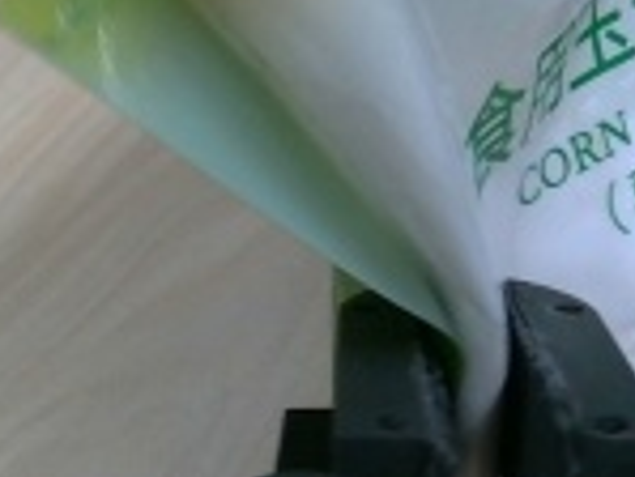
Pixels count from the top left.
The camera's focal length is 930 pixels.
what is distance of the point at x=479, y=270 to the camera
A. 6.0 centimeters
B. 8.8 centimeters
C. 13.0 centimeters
B
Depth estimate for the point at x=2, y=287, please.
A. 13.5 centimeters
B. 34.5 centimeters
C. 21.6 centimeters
C
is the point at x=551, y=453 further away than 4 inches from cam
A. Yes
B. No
B
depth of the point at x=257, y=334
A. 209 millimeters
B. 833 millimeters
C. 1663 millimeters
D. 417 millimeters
A
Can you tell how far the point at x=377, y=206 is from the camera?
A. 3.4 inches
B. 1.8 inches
A
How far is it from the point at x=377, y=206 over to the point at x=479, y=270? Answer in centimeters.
1.2 centimeters
